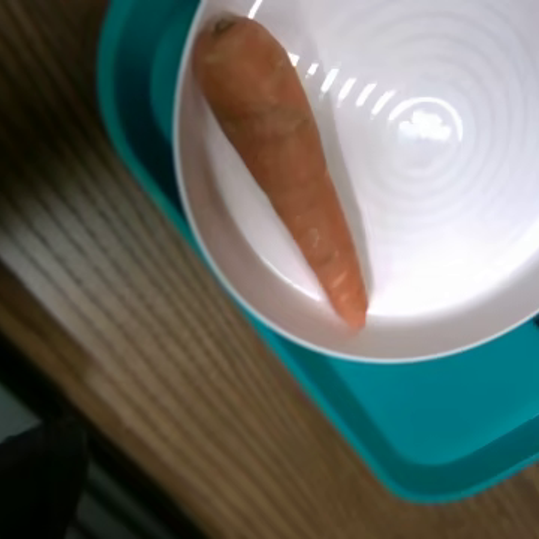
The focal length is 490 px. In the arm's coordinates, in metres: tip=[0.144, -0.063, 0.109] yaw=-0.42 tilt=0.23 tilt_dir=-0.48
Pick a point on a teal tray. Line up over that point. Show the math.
Teal tray: at (448, 419)
Where the gripper would land: (253, 233)
Error right in the picture ≈ 0.102 m
Error up in the picture ≈ -0.124 m
Picture right, in the arm's axes = (cos(yaw), sin(yaw)) = (cos(-0.42), sin(-0.42)) = (0.913, -0.408)
Picture up, in the arm's axes = (-sin(yaw), cos(yaw)) = (0.408, 0.913)
Move = error right * picture right + error up * picture up = 0.102 * (0.913, -0.408) + (-0.124) * (0.408, 0.913) = (0.043, -0.155) m
New position = tip + move = (0.144, -0.063) + (0.043, -0.155) = (0.187, -0.218) m
Length of the move = sqrt(0.043^2 + (-0.155)^2) = 0.161 m
Lined up already (within 0.02 m)? 0.161 >= 0.02, so no
